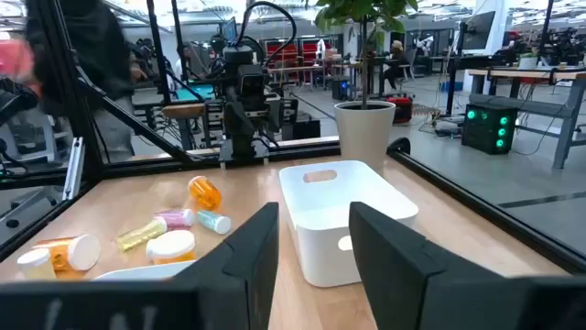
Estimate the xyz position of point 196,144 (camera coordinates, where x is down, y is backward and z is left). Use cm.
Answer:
(-14.6, -217.8, 69.3)

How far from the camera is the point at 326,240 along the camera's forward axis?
0.310 meters

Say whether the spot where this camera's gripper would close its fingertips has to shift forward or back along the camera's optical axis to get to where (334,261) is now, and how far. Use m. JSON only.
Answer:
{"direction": "forward", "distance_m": 0.214}

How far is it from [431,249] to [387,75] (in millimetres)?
4990

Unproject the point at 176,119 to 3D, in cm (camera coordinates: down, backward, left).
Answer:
(-28.5, -190.5, 73.5)

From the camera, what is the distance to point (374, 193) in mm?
442

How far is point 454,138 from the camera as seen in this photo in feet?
12.095

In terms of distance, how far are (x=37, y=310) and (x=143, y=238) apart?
18.30 inches

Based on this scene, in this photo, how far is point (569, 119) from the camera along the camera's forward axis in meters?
2.470

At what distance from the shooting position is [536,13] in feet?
10.773

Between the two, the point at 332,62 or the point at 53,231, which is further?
the point at 332,62

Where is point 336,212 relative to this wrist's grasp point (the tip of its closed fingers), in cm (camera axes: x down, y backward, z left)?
(6.2, -39.4, -6.5)

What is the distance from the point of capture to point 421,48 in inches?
178.42

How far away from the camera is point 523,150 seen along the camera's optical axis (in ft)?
10.075

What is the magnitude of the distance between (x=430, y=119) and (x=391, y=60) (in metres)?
1.085

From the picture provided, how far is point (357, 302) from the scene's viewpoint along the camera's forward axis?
0.319 meters

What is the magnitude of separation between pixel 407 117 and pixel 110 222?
4.331 m

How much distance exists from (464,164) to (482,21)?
1.594 metres

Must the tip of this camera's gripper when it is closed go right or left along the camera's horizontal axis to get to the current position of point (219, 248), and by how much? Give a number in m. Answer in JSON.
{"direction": "left", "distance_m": 0.028}

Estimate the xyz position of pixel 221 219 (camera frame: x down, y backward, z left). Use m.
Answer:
(0.084, -0.455, 0.107)

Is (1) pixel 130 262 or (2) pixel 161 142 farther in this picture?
(2) pixel 161 142

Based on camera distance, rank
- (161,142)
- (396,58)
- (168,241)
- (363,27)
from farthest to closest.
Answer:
1. (396,58)
2. (161,142)
3. (363,27)
4. (168,241)

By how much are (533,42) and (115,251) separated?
13.462ft

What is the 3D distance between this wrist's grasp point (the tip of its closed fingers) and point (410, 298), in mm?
47

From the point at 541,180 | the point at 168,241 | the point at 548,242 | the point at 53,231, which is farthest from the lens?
the point at 541,180

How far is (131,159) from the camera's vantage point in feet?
2.615
